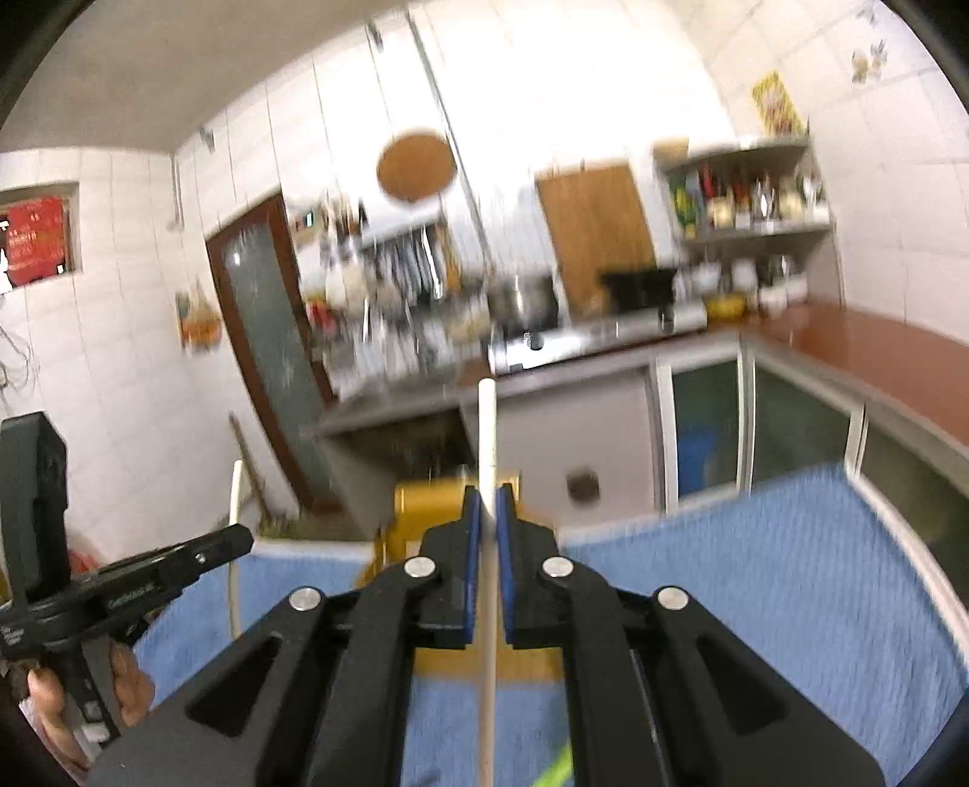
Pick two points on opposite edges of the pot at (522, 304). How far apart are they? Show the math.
Real size ~ 23.0 cm
Edge pixels: (489, 309), (556, 298)
Apparent size = sqrt((556 - 489)**2 + (309 - 298)**2) = 68 px
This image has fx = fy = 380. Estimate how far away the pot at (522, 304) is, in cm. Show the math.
Distance from the camera = focal length * real size / apparent size = 380 * 23.0 / 68 = 128.5 cm
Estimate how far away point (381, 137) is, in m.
1.379
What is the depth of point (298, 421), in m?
1.971
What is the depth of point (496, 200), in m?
1.432
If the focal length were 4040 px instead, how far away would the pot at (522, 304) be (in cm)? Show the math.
Distance from the camera = focal length * real size / apparent size = 4040 * 23.0 / 68 = 1366.5 cm
